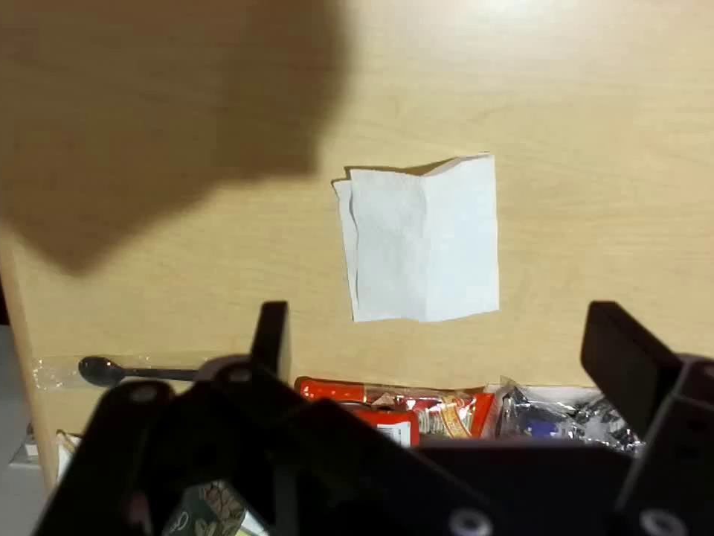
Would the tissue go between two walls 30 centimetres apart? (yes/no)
yes
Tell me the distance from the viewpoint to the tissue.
The scene depth at the tissue is 48.3 centimetres.
